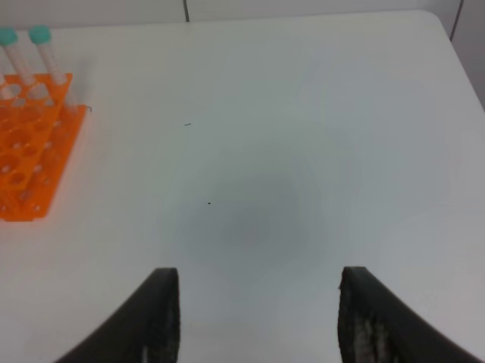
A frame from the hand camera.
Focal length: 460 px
State whether the rack at (30, 167) appears left or right of the gripper. Tell me briefly. -> Looks like left.
how far ahead along the gripper direction is the rack at (30, 167)
Use centimeters. Tell me briefly. -> Approx. 31.5 centimeters.
